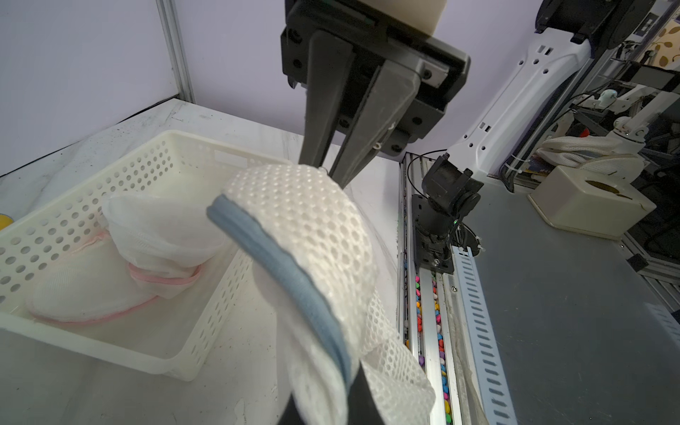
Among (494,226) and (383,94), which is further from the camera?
(494,226)

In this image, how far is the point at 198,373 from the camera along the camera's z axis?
0.897 ft

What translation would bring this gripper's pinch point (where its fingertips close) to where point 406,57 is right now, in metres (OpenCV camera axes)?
(0.035, -0.121, 0.023)

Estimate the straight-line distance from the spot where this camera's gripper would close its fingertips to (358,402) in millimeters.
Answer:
35

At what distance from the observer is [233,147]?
1.499ft

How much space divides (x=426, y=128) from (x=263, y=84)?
2.260 ft

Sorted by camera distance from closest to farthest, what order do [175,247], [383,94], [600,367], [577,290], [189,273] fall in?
[383,94]
[175,247]
[189,273]
[600,367]
[577,290]

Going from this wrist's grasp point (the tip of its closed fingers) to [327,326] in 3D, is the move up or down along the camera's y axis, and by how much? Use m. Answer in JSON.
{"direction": "up", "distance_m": 0.025}

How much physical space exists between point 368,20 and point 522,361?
1.499 feet

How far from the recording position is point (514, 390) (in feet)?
1.050

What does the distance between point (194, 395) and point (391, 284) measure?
0.296m

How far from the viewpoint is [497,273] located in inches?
18.15

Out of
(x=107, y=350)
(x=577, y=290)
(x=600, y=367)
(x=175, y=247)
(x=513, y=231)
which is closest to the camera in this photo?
(x=107, y=350)

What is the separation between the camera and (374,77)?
117 mm

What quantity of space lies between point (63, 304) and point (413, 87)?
40.7 centimetres

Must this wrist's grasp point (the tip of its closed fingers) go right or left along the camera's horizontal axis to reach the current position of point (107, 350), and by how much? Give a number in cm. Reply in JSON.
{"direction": "left", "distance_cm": 19.6}

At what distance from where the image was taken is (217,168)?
482 millimetres

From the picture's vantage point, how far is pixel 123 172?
0.384 m

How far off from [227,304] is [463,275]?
400 mm

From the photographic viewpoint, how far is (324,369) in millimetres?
55

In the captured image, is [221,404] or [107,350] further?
[221,404]

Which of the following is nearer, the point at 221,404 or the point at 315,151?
the point at 315,151

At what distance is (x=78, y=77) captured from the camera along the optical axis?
488 mm

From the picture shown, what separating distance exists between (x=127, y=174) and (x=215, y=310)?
289 mm

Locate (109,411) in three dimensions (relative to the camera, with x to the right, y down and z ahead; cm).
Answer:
(-22.6, 19.0, 23.9)

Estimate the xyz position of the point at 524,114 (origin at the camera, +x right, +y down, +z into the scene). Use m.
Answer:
(0.273, -0.127, 0.342)

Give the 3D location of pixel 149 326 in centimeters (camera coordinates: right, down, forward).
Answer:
(-23.0, 13.7, 29.6)
